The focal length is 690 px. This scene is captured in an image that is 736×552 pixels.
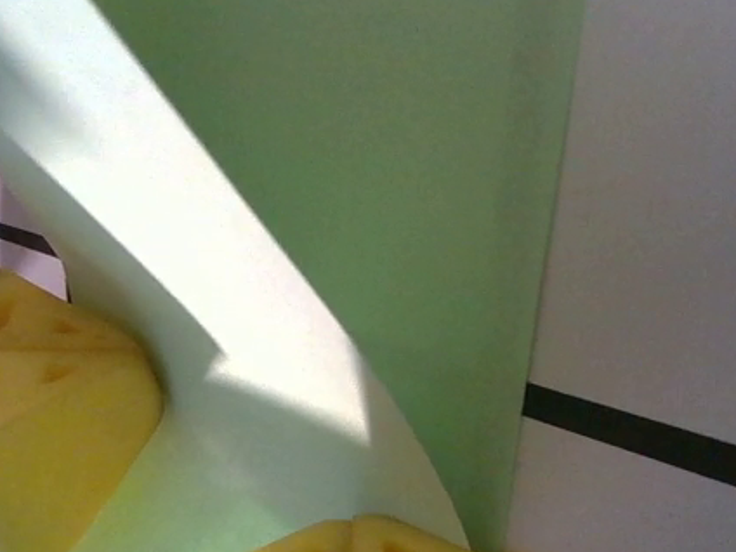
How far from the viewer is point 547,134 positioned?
0.07 m

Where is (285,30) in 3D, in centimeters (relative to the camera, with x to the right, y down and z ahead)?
(-1.1, -3.2, 8.9)

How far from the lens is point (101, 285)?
0.422 feet

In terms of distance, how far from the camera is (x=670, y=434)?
2.61 inches

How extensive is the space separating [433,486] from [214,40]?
68 mm

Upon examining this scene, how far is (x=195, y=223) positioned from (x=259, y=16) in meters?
0.03

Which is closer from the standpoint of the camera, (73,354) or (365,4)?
(365,4)

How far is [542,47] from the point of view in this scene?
6.9 cm

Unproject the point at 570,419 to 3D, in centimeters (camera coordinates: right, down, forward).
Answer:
(2.1, 1.5, 7.3)

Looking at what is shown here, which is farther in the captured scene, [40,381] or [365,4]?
[40,381]

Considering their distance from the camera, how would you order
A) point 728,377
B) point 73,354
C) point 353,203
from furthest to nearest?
point 73,354 > point 353,203 > point 728,377

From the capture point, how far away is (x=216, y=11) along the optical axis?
97 mm

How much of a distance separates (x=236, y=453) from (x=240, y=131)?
5.1 cm

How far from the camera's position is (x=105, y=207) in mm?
123

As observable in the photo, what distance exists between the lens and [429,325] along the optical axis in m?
0.08

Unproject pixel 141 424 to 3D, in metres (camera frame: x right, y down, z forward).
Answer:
(-0.039, 0.025, 0.115)

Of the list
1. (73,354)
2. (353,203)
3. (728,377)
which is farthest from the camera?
(73,354)

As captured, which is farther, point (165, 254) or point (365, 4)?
point (165, 254)

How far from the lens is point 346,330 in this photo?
0.09 meters

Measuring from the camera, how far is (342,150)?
0.09m

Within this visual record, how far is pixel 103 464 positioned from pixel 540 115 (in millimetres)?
87

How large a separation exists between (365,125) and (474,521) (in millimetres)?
50

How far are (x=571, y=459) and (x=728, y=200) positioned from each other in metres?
0.03
